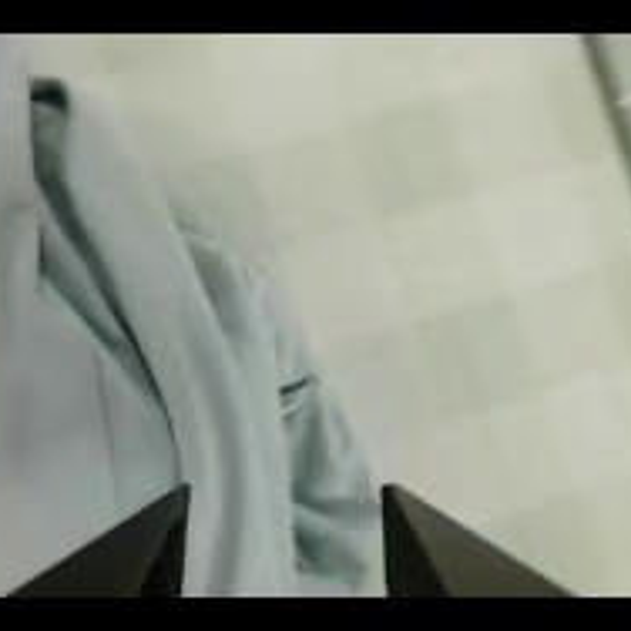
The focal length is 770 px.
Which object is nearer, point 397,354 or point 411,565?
point 411,565

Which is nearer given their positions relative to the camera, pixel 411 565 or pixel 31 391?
pixel 411 565

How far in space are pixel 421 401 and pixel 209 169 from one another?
0.127m

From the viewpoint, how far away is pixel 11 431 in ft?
0.926

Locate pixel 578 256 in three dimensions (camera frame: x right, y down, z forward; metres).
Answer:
(0.111, -0.025, 0.333)

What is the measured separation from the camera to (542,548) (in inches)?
12.56

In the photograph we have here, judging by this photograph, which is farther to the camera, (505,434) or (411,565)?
(505,434)

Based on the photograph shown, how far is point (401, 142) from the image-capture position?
0.324 metres

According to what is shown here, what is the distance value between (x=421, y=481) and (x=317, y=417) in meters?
0.051

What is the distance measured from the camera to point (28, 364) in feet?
0.938

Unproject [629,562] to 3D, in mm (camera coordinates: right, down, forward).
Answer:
(131, 104, 325)

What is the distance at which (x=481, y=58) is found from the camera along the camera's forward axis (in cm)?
33.3

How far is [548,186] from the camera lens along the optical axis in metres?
0.333

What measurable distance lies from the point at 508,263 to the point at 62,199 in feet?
0.597

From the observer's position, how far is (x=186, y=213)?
0.306 metres

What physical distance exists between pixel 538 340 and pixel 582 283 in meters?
0.031

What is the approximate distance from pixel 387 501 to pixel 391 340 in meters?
0.134

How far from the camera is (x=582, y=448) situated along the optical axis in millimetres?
326

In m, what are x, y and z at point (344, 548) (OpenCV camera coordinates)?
(0.011, 0.093, 0.302)

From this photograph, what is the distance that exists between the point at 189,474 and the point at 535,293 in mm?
161

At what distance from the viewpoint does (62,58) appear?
0.303 metres
